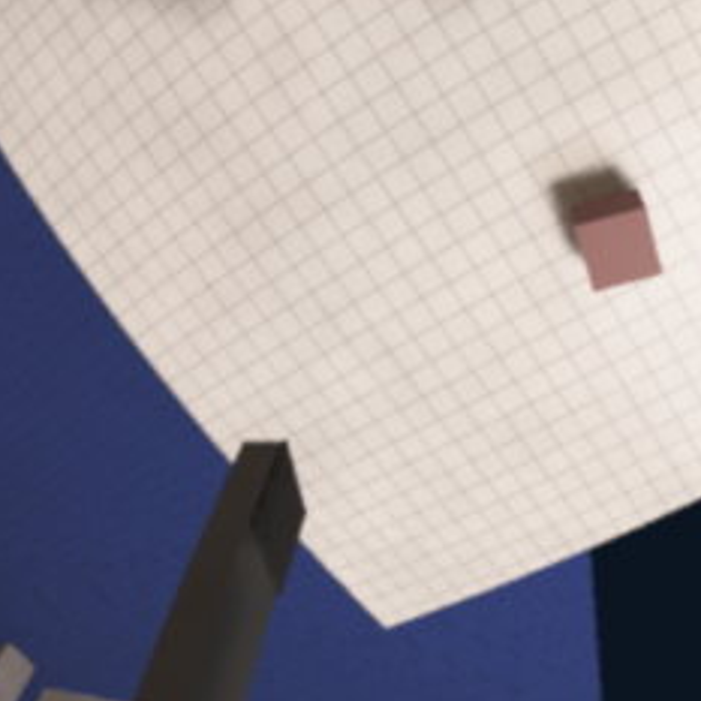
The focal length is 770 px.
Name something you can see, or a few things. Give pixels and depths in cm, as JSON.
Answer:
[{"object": "cube", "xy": [615, 239], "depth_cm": 30.0}]

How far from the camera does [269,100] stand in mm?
340

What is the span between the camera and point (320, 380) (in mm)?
402

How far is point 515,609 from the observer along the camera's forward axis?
1.446 meters

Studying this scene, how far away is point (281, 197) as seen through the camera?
36.0cm
